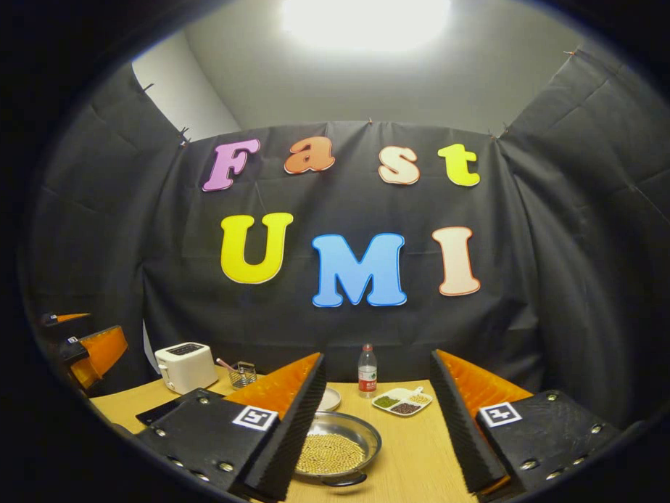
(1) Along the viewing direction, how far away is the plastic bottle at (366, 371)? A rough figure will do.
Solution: It's about 634 millimetres away.
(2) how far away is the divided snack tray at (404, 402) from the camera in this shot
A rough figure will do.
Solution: I'd estimate 538 millimetres.
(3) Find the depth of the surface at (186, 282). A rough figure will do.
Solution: 882 millimetres, roughly.
